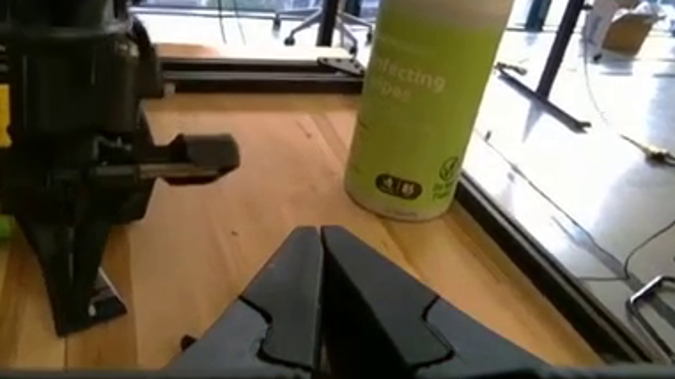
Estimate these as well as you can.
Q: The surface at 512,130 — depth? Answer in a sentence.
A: Looking through the camera, the surface at 512,130 is about 2.930 meters away.
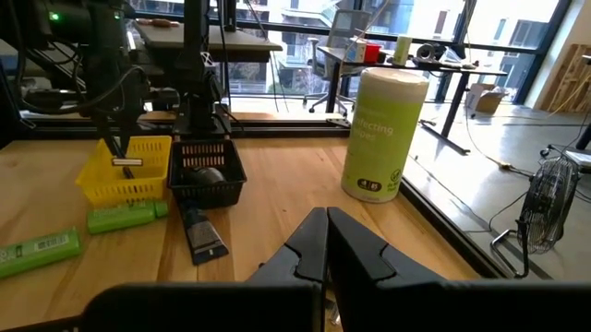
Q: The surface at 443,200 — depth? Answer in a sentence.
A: Looking through the camera, the surface at 443,200 is about 2.095 meters away.
